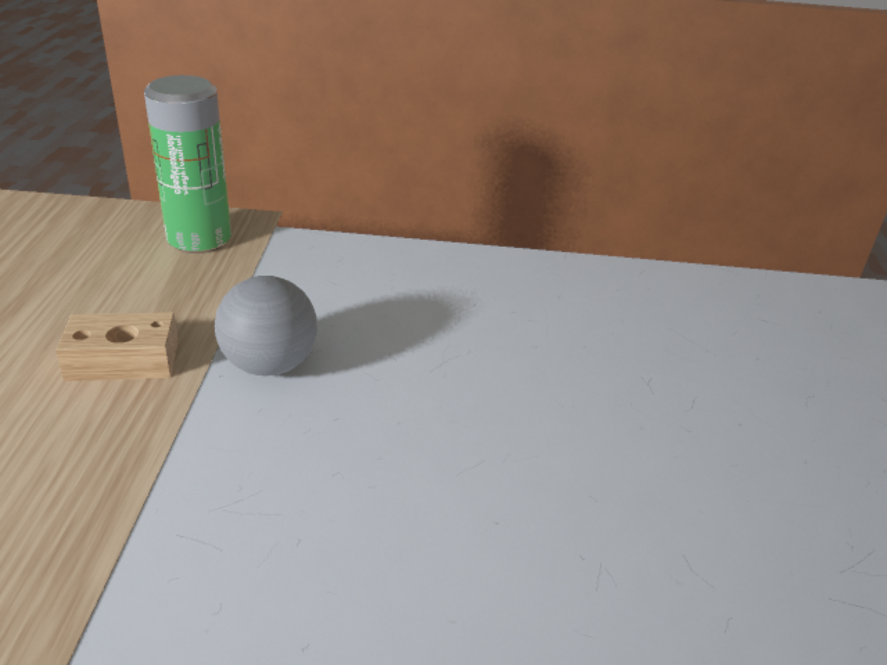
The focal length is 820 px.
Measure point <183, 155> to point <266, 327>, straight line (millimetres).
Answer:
195
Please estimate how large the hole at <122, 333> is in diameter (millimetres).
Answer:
21
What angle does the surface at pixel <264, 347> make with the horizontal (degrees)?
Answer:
80
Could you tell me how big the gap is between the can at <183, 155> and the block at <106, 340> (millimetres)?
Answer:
121
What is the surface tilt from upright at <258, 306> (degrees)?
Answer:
56
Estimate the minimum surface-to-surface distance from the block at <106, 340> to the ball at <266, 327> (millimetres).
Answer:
32
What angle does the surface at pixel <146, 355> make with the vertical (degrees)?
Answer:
1
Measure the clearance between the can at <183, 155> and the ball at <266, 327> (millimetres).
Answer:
129
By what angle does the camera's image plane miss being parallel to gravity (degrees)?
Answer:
35
